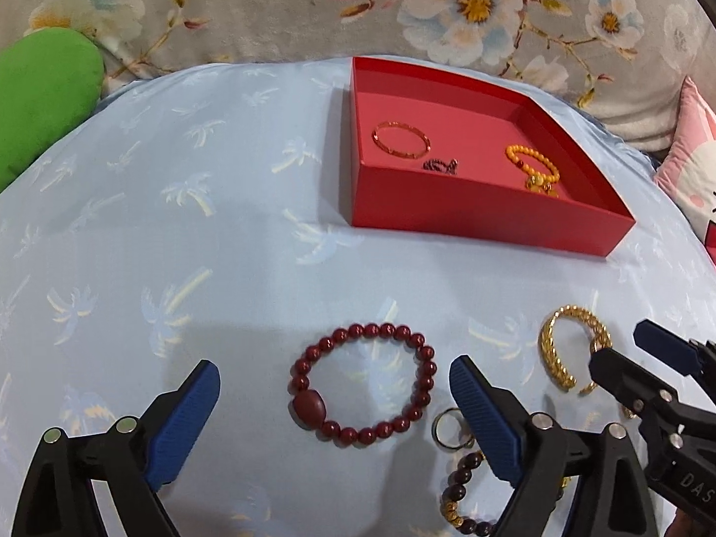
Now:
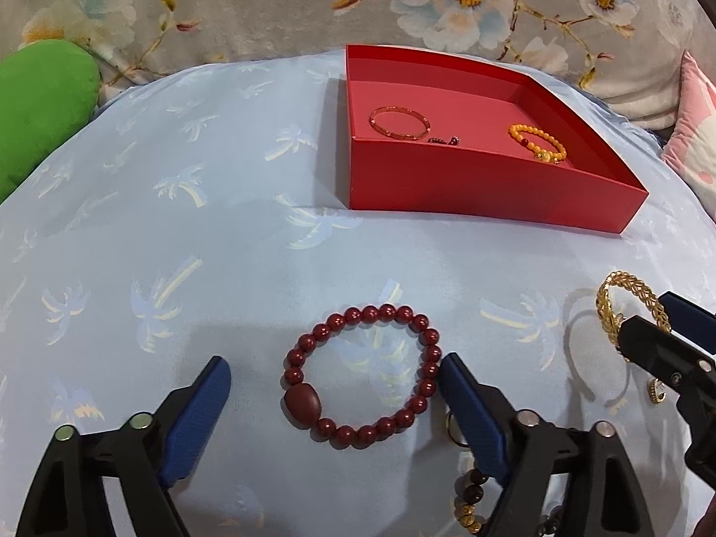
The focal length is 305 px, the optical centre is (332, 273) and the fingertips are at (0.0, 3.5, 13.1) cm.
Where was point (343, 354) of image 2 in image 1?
[344, 365]
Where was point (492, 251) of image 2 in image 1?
[482, 274]
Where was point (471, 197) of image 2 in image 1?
[467, 221]
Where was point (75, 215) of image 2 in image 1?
[80, 214]
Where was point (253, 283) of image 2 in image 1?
[262, 295]
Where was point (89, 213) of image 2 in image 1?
[95, 213]
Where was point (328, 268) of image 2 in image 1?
[332, 284]
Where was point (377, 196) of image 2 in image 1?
[379, 216]
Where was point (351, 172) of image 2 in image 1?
[356, 191]
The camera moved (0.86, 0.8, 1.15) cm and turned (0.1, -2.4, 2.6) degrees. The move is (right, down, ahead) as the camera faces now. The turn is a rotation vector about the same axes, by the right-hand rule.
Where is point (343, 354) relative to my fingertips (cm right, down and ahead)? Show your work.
In image 1: (344, 365)
Lens distortion: small
Corrected for the turn = (344, 365) rotated by (-0.1, 2.4, -2.6) degrees = (361, 365)
Disparity in x = 361 - 343 = 18 px
Pixels from centre = 361 - 332 = 29 px
Depth = (focal length × move right - pixels from centre × move ahead) / disparity = (305 × 0.86 - 29 × 1.15) / 18 = (262.3 - 33.35) / 18 = 228.95 / 18 = 12.7 cm
Right of the camera = (x - centre x) × depth / focal length = (343 - 332) × 12.7 / 305 = 0.5 cm
Down from the camera = (y - centre y) × depth / focal length = (354 - 273) × 12.7 / 305 = 3.4 cm
From the fingertips = (right, down, depth) - fingertips = (0.5, 3.4, 12.7) - (0.0, 3.5, 13.1) = (0.5, -0.1, -0.4) cm
Between the fingers? yes
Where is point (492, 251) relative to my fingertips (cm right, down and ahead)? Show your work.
In image 1: (482, 274)
Lens distortion: too large to triangulate
Depth by eye ≈ 15.1 cm
Right of the camera ≈ 8.8 cm
Down from the camera ≈ -1.2 cm
From the fingertips = (right, down, depth) - fingertips = (8.8, -1.2, 15.1) - (0.0, 3.5, 13.1) = (8.8, -4.7, 2.0) cm
Between the fingers? no
